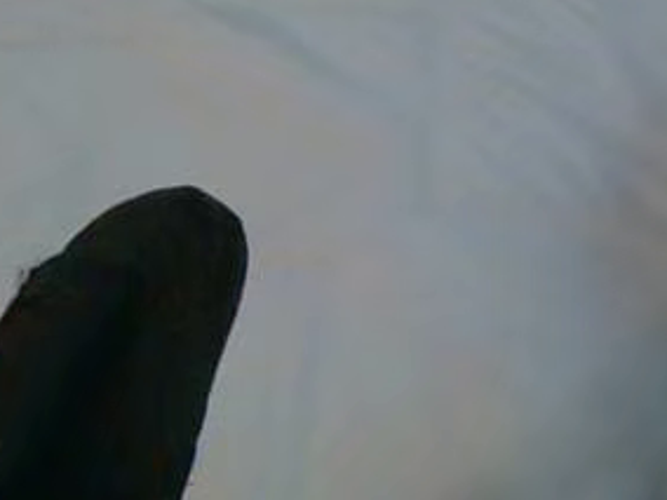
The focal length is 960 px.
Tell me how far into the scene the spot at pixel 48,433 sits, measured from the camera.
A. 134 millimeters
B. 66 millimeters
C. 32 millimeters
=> B
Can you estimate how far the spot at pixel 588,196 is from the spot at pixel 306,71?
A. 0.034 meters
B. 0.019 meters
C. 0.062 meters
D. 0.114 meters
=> D
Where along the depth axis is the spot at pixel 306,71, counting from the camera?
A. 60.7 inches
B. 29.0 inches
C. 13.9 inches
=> C
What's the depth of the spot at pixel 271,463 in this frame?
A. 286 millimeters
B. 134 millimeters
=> A
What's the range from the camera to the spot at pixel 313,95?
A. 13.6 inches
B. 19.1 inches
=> A
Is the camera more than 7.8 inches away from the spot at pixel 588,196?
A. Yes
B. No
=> A
